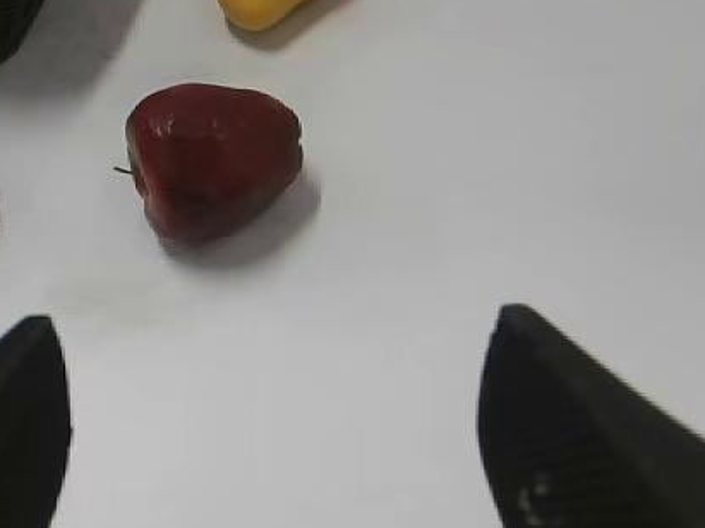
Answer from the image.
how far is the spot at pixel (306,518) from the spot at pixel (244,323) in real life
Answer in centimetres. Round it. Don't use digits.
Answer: Nine centimetres.
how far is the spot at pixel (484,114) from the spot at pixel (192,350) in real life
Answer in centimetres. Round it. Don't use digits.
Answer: Twenty centimetres.
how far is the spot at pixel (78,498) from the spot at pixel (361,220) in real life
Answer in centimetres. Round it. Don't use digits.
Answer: Eighteen centimetres.
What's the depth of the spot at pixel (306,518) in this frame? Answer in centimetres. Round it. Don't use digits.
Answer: Thirty-three centimetres.
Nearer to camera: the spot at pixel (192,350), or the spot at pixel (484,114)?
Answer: The spot at pixel (192,350).
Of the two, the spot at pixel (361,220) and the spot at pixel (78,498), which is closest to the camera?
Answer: The spot at pixel (78,498).
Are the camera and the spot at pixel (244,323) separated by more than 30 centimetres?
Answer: Yes.
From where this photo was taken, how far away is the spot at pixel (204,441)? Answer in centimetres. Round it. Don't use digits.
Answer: Thirty-five centimetres.
